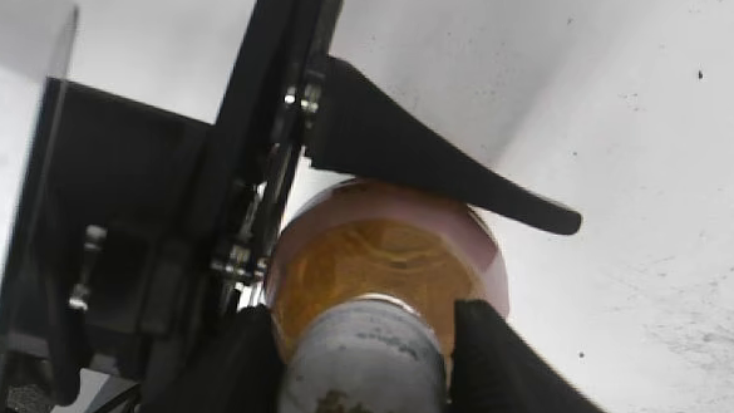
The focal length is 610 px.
I want to know the distance between the gripper fingertips and the cap at column 363, row 411.
=> Approximately 19 mm
